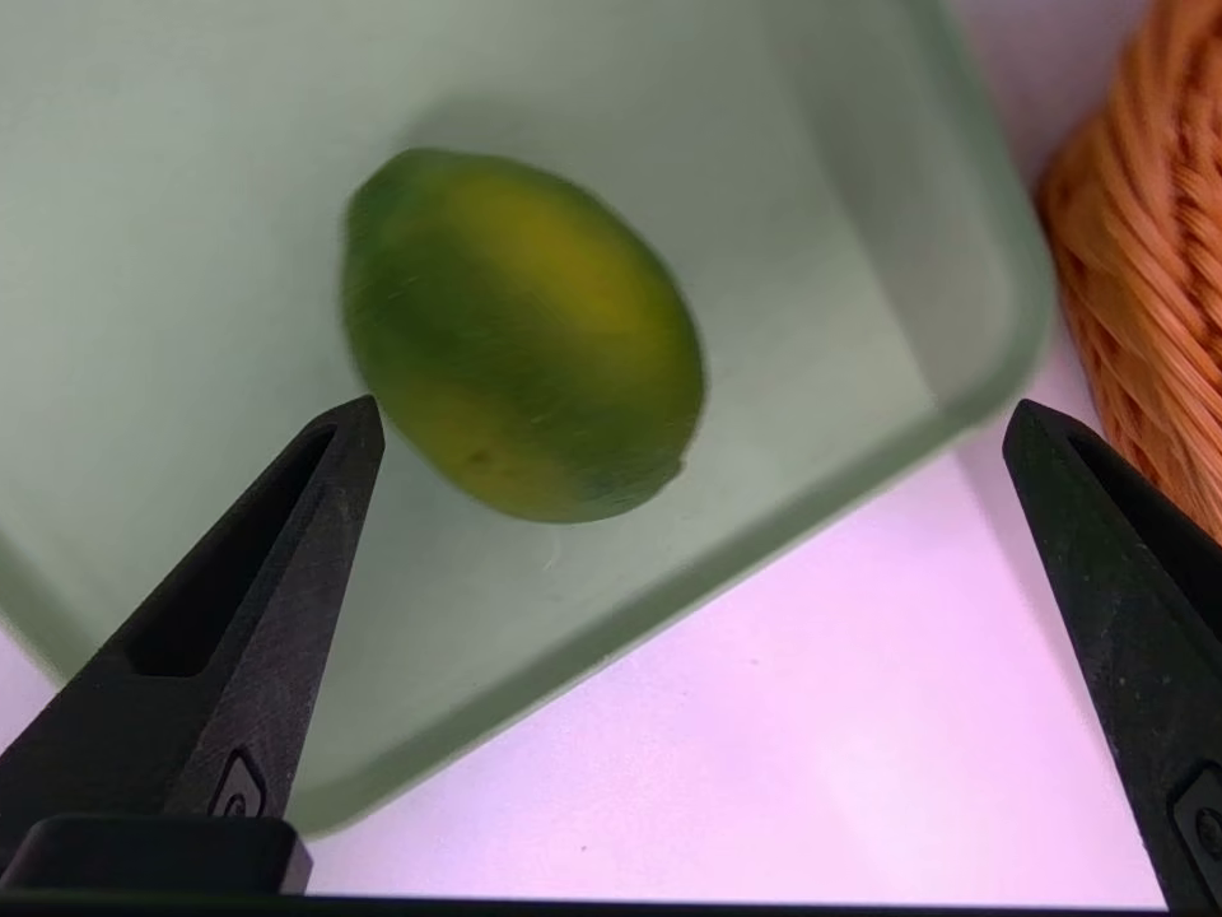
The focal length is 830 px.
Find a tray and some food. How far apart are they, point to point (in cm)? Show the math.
Tray: at (83, 163), depth ≈ 18.2 cm
Food: at (518, 322), depth ≈ 14.6 cm
Difference in the image plane ≈ 10.9 cm
Depth difference = 18.2 - 14.6 = 3.6 cm
Straight-line distance = √(difference in the image plane² + depth difference²) = √(10.9² + 3.6²) = 11.5 cm
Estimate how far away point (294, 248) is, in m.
0.194
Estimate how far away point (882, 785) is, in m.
0.263
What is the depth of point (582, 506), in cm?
16.8
